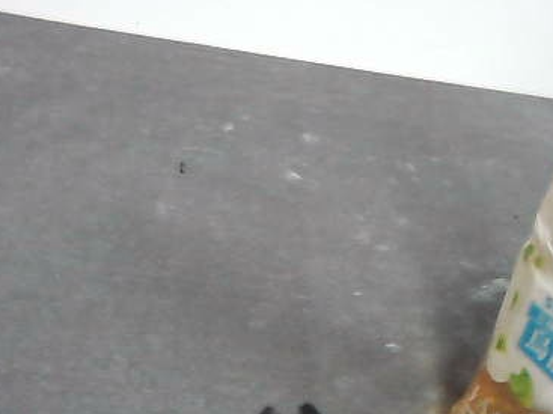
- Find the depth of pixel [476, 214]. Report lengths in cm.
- approximately 46.7 cm
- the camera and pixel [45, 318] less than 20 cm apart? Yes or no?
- no
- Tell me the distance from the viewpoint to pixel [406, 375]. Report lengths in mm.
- approximately 311 mm
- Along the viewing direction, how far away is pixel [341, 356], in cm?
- approximately 31.6 cm
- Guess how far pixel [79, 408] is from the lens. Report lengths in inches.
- approximately 10.4 in
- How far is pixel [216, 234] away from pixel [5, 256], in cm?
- approximately 11.2 cm
